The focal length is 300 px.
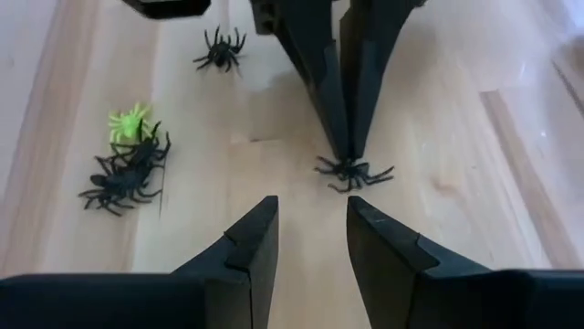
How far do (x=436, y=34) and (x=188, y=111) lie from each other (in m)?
0.148

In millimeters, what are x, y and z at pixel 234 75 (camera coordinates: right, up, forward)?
(-32, 49, 170)

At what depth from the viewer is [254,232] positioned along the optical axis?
76 mm

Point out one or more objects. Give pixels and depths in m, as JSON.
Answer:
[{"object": "lime green spider", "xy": [130, 121], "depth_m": 0.159}]

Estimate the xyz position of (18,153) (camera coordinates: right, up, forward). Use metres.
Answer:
(-0.148, 0.005, 0.160)

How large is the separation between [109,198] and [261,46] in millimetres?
117

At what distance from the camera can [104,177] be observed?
147mm

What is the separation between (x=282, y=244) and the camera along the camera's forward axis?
13.1cm

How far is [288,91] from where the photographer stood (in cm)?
16.2

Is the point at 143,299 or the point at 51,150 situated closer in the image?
the point at 143,299

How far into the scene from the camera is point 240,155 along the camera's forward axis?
0.149m

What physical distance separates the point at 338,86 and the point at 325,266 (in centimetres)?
7.6

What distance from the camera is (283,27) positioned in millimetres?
118

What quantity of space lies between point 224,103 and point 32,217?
0.360 ft

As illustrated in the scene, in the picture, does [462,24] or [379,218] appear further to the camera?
[462,24]

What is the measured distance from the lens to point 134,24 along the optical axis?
7.62 inches

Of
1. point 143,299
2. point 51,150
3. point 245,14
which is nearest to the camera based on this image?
point 143,299

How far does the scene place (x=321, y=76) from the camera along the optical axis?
0.123 meters
